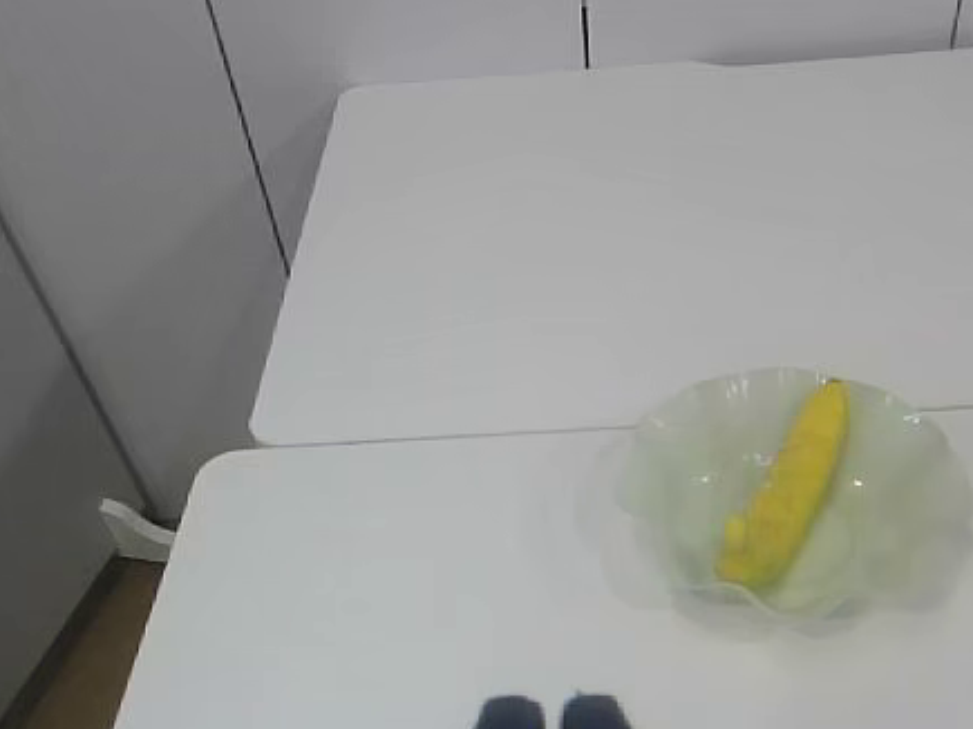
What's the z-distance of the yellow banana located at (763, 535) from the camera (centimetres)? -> 66.8
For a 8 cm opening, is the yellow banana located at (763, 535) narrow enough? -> Yes.
